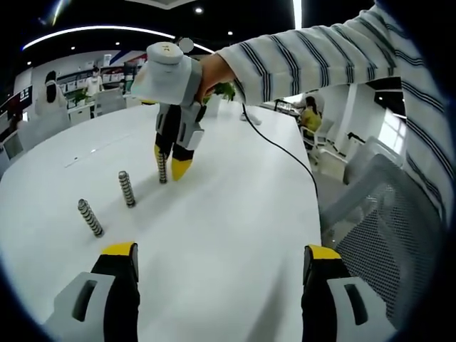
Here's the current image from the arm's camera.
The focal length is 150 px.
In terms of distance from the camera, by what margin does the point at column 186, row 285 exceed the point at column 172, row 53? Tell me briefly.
Around 0.9 inches, I think.
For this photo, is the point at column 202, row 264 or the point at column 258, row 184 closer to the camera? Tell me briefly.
The point at column 202, row 264 is closer.
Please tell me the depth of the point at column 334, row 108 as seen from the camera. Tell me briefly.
That's 133.6 inches.
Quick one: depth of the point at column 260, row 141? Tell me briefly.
Around 20.4 inches.
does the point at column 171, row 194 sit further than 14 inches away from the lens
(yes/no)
No
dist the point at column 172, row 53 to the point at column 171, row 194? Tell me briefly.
Best guess: 7.8 inches.
